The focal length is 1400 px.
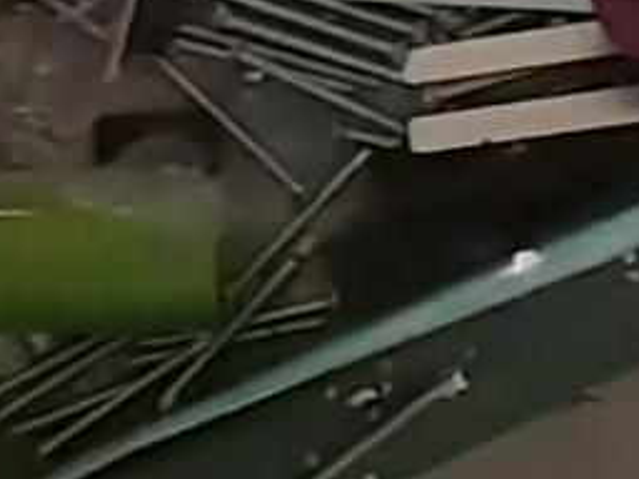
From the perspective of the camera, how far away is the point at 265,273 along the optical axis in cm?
33.4

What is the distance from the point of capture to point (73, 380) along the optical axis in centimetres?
33.9

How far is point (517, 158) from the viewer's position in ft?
1.10

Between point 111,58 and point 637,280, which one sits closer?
point 637,280

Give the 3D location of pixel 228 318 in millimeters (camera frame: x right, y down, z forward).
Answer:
(-21, 18, 332)

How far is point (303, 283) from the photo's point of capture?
334mm

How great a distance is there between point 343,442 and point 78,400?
0.07 metres

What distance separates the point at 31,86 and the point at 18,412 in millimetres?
78

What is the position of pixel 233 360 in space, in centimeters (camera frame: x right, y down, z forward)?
(-2.0, 2.9, 33.6)

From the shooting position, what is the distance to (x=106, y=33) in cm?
32.9

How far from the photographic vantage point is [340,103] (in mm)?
332

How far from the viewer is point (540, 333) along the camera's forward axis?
29.7 centimetres

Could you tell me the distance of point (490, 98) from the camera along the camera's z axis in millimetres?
326

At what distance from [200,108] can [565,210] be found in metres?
0.09

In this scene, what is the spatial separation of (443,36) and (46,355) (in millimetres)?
121

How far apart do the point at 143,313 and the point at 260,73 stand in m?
0.06

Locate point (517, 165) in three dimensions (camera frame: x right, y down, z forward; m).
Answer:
(0.048, -0.018, 0.335)

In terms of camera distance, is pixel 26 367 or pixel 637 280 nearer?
pixel 637 280

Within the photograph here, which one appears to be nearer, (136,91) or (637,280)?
(637,280)

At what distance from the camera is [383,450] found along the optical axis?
0.30m
